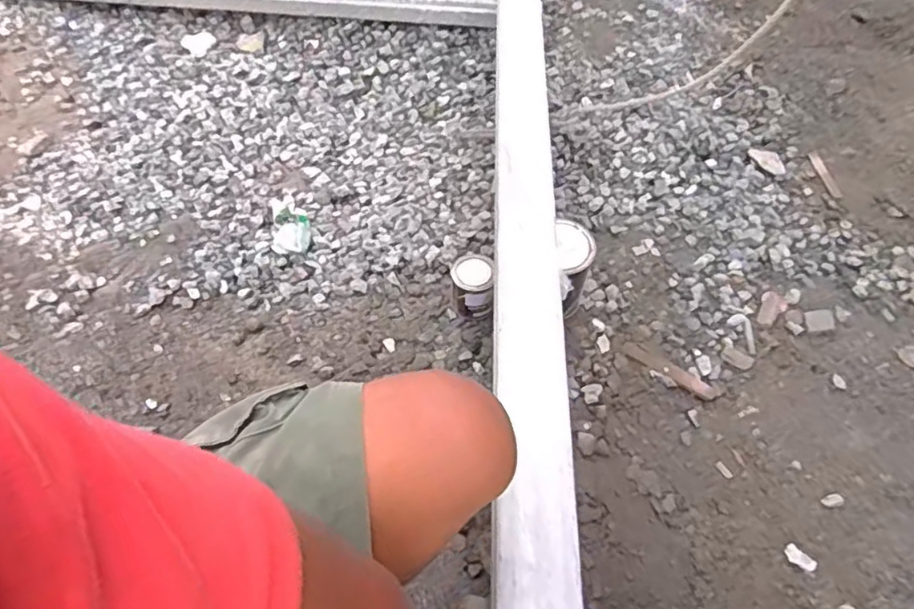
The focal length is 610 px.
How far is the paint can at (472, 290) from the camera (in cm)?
97.0
